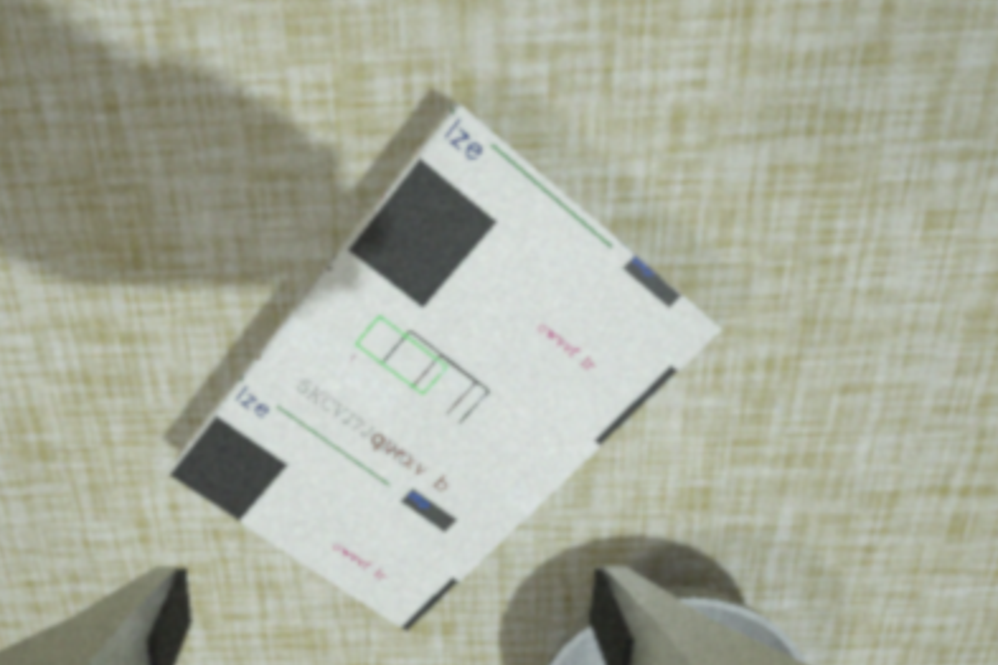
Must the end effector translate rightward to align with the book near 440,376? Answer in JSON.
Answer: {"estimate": true}
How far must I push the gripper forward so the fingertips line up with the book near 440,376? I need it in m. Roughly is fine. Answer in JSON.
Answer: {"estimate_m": 0.14}
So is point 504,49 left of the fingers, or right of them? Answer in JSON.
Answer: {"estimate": "right"}
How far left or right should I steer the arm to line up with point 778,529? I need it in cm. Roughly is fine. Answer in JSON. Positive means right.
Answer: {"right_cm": 16}
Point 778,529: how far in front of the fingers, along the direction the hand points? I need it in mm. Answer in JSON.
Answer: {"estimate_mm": 159}
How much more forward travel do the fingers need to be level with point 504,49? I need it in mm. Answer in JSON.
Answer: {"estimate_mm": 155}
